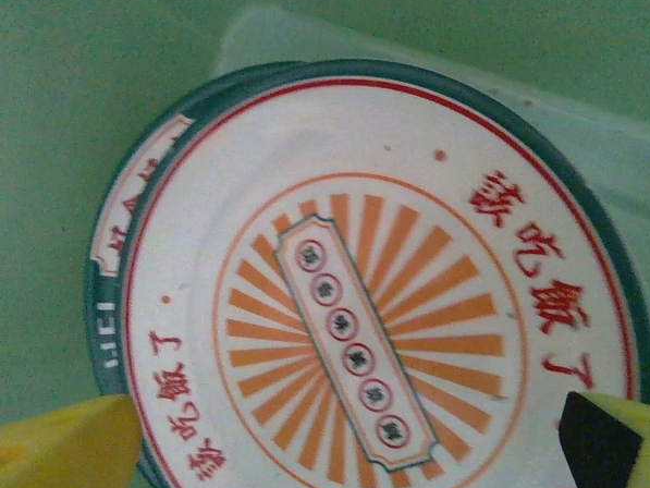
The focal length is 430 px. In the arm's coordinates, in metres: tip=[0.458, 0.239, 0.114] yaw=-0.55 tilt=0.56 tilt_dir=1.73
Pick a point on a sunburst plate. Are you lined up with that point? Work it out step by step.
Sunburst plate: at (359, 320)
Spot straight below the gripper: (402, 362)
Gap right in the image ≈ -0.014 m
Gap up in the image ≈ 0.013 m
Image right, in the arm's axes = (cos(yaw), sin(yaw)) = (cos(-0.55), sin(-0.55)) = (0.853, -0.523)
Image up, in the arm's axes = (-sin(yaw), cos(yaw)) = (0.523, 0.853)
Move = gap right × image right + gap up × image up = -0.014 × (0.853, -0.523) + 0.013 × (0.523, 0.853) = (-0.005, 0.018) m
Goal = tip + move = (0.458, 0.239) + (-0.005, 0.018) = (0.453, 0.257) m
Distance to move = √((-0.005)² + 0.018²) = 0.019 m
Lined up (within 0.02 m)? 0.019 < 0.02, so yes
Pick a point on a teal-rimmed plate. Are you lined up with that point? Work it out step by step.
Teal-rimmed plate: at (103, 280)
Spot straight below the gripper: (402, 362)
Gap right in the image ≈ -0.117 m
Gap up in the image ≈ 0.023 m
Image right, in the arm's axes = (cos(yaw), sin(yaw)) = (cos(-0.55), sin(-0.55)) = (0.853, -0.523)
Image up, in the arm's axes = (-sin(yaw), cos(yaw)) = (0.523, 0.853)
Move = gap right × image right + gap up × image up = -0.117 × (0.853, -0.523) + 0.023 × (0.523, 0.853) = (-0.088, 0.081) m
Goal = tip + move = (0.458, 0.239) + (-0.088, 0.081) = (0.370, 0.320) m
Distance to move = √((-0.088)² + 0.081²) = 0.120 m
Lined up (within 0.02 m)? 0.120 ≥ 0.02, so no
